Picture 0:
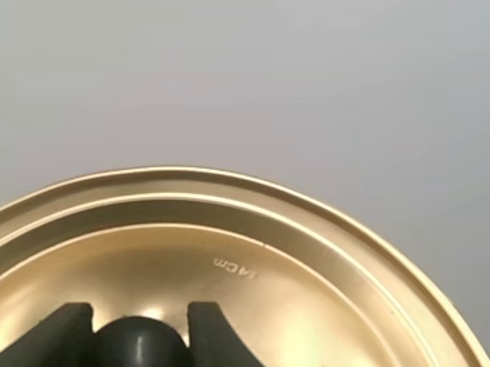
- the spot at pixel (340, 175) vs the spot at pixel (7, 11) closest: the spot at pixel (340, 175)
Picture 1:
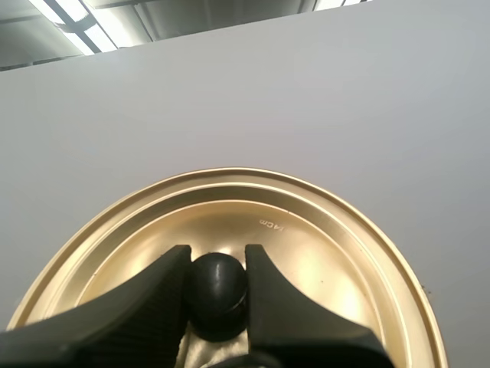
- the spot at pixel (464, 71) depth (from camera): 0.306 m
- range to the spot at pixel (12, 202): 0.269 m
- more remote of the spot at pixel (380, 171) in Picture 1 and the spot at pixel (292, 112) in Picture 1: the spot at pixel (292, 112) in Picture 1
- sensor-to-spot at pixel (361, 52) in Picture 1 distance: 0.333 m
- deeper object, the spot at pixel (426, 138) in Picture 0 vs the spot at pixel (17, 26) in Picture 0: the spot at pixel (17, 26) in Picture 0
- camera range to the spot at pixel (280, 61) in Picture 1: 0.338 m
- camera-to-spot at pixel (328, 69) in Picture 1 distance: 0.323 m
